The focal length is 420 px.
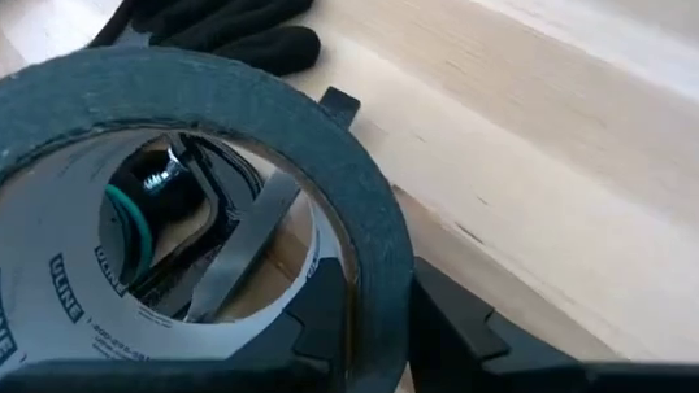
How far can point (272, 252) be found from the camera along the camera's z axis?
7.09 inches

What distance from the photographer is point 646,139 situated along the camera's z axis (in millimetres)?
158

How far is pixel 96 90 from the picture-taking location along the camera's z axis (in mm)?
75

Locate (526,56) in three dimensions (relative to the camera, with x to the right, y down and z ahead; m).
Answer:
(0.076, -0.060, 0.183)

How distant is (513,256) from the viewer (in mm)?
157

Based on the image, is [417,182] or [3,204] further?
[417,182]

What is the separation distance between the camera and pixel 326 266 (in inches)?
3.76

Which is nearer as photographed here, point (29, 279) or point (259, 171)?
point (29, 279)

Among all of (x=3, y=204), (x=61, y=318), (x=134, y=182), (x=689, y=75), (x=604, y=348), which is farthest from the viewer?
(x=134, y=182)

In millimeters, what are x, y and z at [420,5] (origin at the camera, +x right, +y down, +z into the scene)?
(34, -94, 209)

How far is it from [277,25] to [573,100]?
149 mm

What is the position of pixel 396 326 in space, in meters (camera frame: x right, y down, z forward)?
(0.010, 0.029, 0.093)

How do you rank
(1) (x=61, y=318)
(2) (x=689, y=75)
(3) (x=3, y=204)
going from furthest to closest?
1. (2) (x=689, y=75)
2. (1) (x=61, y=318)
3. (3) (x=3, y=204)

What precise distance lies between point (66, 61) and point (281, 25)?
0.554 ft

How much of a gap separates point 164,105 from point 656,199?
0.161 m

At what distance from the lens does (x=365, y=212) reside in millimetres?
89

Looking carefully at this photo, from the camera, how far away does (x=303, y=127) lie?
84mm

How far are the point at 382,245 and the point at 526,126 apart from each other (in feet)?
0.368

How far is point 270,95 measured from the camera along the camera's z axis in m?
0.081

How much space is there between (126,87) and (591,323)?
0.505 feet

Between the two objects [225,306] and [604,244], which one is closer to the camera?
[604,244]

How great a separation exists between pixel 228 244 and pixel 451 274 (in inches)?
3.66

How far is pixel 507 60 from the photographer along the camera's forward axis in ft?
0.608
